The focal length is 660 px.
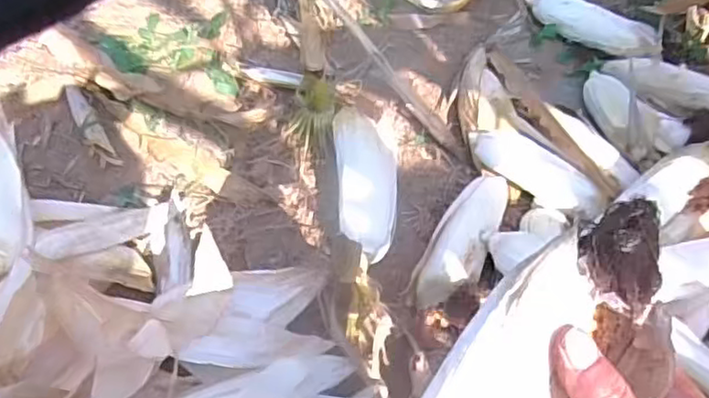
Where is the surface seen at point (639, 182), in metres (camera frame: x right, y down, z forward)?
(0.359, -0.021, 0.833)

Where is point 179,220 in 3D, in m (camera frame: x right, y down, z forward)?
(-0.216, 0.027, 0.826)

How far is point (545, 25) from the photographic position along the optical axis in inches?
42.46

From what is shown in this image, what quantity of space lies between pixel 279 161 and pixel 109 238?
0.27 metres

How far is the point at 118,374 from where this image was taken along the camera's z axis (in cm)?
69.0

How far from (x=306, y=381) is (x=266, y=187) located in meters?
0.29

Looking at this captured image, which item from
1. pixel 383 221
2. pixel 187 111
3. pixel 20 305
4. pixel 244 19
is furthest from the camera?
pixel 244 19

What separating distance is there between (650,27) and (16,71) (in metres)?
0.95

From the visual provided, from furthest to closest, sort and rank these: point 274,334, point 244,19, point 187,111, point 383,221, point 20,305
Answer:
point 244,19
point 187,111
point 383,221
point 274,334
point 20,305

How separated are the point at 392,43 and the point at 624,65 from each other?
357 millimetres

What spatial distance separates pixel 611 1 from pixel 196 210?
0.77m

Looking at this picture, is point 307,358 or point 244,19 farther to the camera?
point 244,19

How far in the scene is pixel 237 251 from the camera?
2.841 ft

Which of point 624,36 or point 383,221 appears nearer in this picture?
point 383,221

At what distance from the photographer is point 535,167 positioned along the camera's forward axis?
0.89m

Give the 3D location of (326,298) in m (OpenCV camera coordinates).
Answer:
(-0.032, 0.114, 0.767)

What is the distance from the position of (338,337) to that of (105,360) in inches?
9.69

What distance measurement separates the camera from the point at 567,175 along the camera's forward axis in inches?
34.27

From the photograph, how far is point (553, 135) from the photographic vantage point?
926mm

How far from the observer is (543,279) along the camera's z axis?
30.3 centimetres

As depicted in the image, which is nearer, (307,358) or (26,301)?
(26,301)

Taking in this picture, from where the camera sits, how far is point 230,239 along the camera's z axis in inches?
34.22

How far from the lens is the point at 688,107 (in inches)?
36.48
